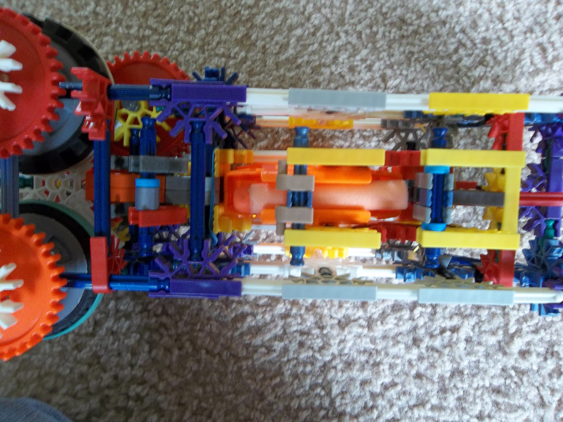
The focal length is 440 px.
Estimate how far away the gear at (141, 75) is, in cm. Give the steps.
Edge pixels: (157, 53), (157, 154)
Physical size ≈ 4.7 cm
Apparent size = 154 − 53 = 101 px
Distance = focal length × physical size / apparent size = 440 × 4.7 / 101 = 20.5 cm
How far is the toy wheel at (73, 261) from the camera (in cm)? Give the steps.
Edge pixels: (39, 201), (65, 334)
Physical size ≈ 6.0 cm
Apparent size = √((65 − 39)² + (334 − 201)²) = 136 px
Distance = focal length × physical size / apparent size = 440 × 6.0 / 136 = 19.4 cm
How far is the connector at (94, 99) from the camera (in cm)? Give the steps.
Edge pixels: (90, 69), (93, 140)
Physical size ≈ 2.7 cm
Apparent size = √((93 − 90)² + (140 − 69)²) = 71 px
Distance = focal length × physical size / apparent size = 440 × 2.7 / 71 = 16.7 cm
